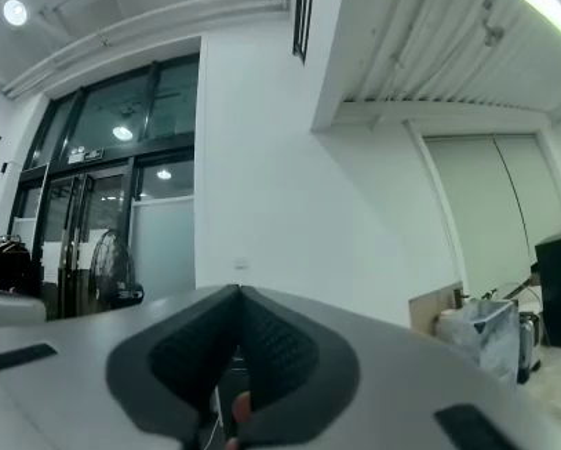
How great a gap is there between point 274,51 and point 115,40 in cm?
288.2

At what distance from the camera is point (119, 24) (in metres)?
1.71

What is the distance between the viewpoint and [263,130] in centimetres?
189.0

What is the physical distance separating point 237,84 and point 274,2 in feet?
6.03

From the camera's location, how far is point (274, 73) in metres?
2.06

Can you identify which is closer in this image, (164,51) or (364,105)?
(364,105)

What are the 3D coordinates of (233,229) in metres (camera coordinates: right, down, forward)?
(-0.384, 0.046, 1.700)

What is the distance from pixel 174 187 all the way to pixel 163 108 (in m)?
1.38

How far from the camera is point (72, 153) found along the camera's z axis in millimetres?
1984

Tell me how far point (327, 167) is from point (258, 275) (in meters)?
1.11

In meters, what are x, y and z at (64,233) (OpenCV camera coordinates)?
(-2.664, 0.250, 1.791)

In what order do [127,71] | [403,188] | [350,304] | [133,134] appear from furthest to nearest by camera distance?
[127,71] > [133,134] > [403,188] > [350,304]

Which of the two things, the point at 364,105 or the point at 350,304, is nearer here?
the point at 350,304

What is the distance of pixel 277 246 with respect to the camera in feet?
5.56

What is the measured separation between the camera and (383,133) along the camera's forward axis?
1.96 metres

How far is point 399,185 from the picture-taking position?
6.076ft

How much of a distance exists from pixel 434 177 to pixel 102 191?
3.79 meters

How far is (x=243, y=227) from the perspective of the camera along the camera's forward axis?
1.71m

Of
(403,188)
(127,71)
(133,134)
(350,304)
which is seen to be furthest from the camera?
(127,71)

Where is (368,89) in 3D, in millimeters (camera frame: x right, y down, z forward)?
(923, -1283, 1741)

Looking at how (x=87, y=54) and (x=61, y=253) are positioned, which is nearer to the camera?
(x=61, y=253)

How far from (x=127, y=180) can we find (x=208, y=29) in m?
2.70

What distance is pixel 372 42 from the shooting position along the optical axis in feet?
4.00
